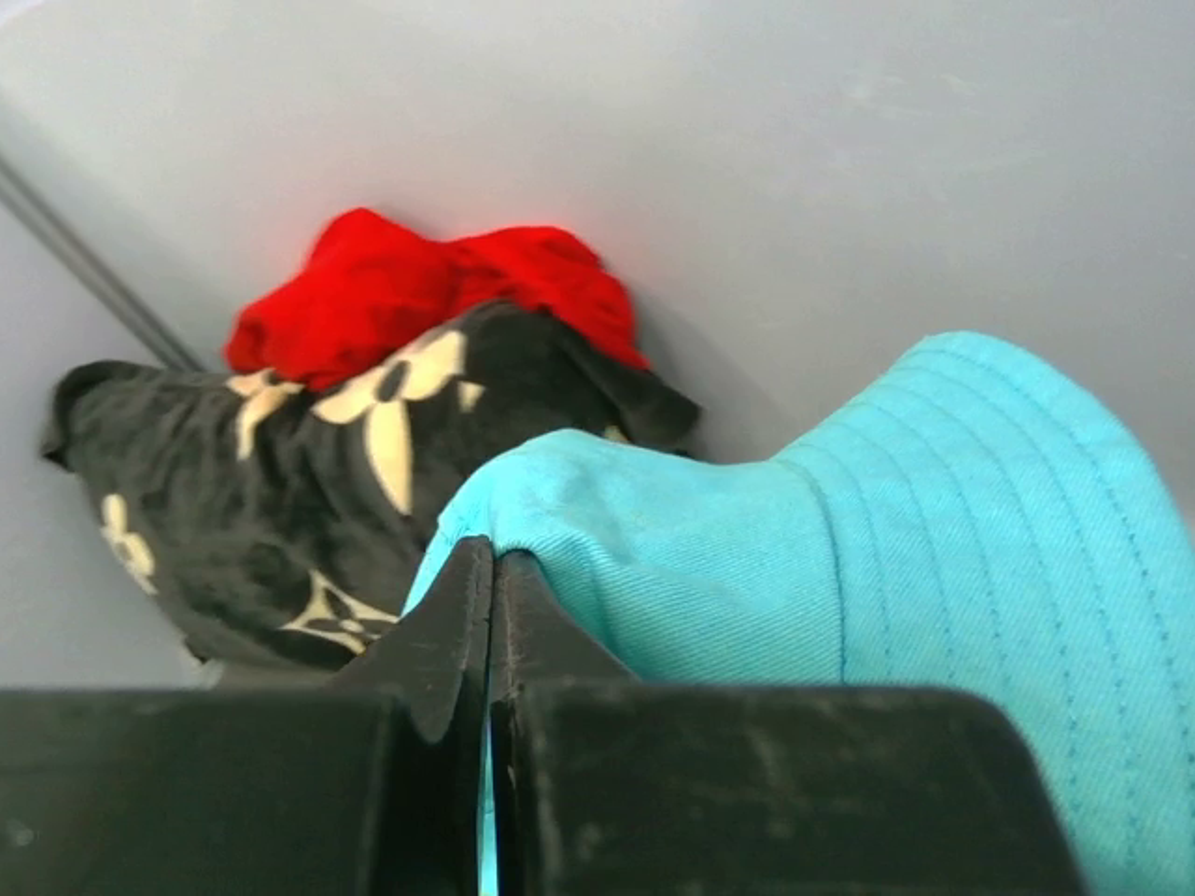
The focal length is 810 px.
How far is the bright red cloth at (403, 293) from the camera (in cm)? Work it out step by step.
Real span ≈ 28.2 cm
Endpoints: (249, 304), (616, 280)
Span in pixels = √((616 − 249)² + (304 − 280)²) = 368 px
Distance from the camera = focal length × real span ÷ span in pixels = 810 × 28.2 ÷ 368 = 62.1 cm
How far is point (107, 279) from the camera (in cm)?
85.2
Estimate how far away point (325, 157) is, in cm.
60.2
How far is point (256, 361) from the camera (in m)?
0.702
